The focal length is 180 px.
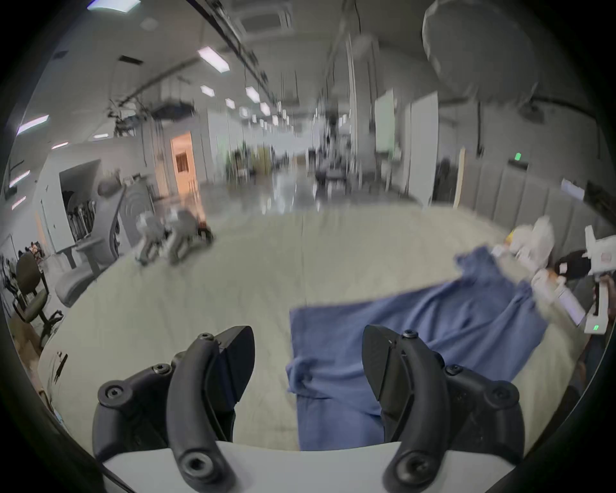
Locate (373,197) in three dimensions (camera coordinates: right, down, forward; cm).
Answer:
(118.5, -90.2, 311.5)

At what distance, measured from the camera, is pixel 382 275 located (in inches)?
16.79

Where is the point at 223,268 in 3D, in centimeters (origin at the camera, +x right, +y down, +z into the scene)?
(-25.1, 6.2, 49.4)

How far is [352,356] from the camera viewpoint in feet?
0.821

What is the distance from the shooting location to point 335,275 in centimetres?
44.0

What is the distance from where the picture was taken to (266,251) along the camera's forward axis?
0.562 meters

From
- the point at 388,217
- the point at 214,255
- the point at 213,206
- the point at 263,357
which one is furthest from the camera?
the point at 213,206

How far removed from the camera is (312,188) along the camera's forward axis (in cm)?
410.2

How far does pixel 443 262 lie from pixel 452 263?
33 mm

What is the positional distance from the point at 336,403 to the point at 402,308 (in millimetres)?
223

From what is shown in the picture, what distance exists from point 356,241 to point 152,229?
78.0 centimetres

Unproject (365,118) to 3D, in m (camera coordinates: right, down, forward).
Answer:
(1.693, -3.853, 4.400)

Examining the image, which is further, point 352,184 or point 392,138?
point 352,184

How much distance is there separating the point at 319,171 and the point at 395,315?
12.898ft

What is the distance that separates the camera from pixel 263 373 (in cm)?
23.0

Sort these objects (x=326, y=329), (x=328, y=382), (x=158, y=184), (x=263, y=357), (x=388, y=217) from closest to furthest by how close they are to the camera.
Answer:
1. (x=328, y=382)
2. (x=263, y=357)
3. (x=326, y=329)
4. (x=388, y=217)
5. (x=158, y=184)

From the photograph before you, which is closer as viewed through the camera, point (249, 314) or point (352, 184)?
point (249, 314)

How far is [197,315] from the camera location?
0.331 m

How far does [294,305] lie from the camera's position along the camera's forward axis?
0.360 metres

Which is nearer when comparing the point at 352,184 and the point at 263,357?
the point at 263,357

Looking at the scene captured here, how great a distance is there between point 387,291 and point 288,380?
273 mm

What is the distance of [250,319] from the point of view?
1.077ft

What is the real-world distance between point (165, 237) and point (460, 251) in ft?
3.744
